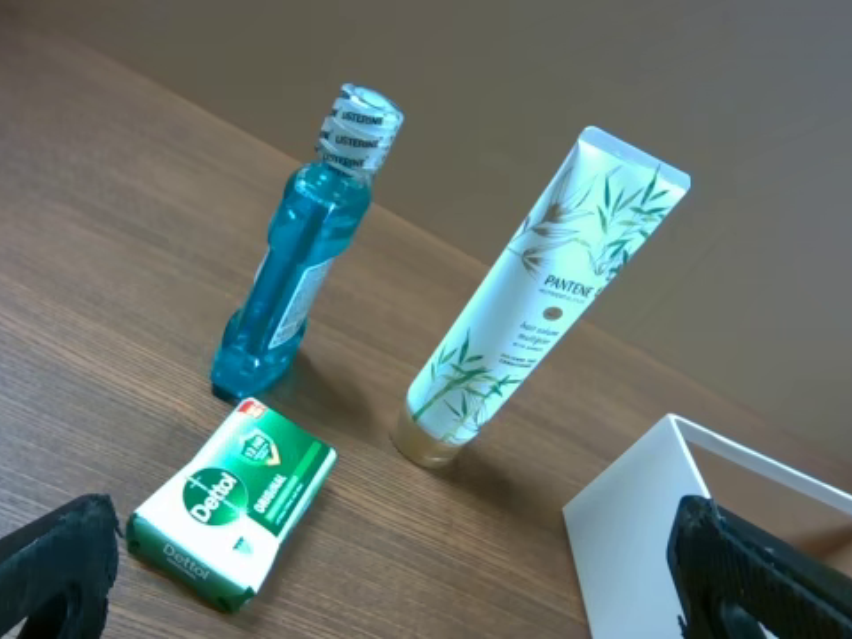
In a mirrored, selfie-style preview of this shot, which way from the white shampoo tube at (615, 189) is the blue mouthwash bottle at (322, 206): right or left?

right

If this shot were printed on clear film and looked at from the back, would the blue mouthwash bottle at (322, 206) appear on the right or left of the white shampoo tube at (615, 189)?

right

